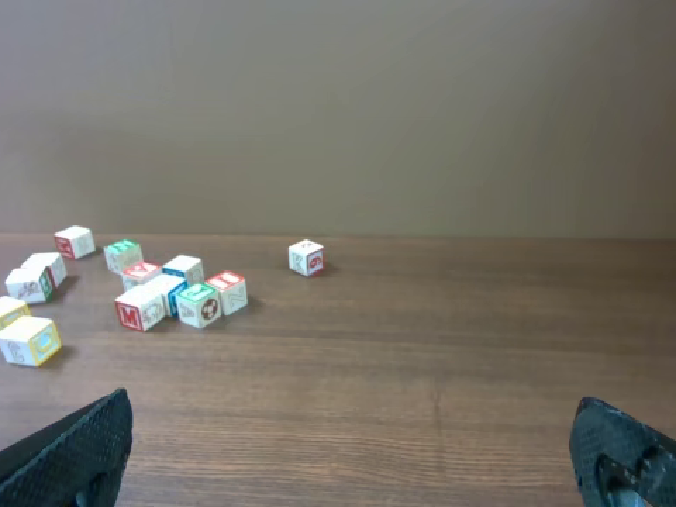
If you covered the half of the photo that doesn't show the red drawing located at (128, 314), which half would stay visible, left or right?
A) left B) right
A
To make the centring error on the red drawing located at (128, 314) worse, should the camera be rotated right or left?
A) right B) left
A
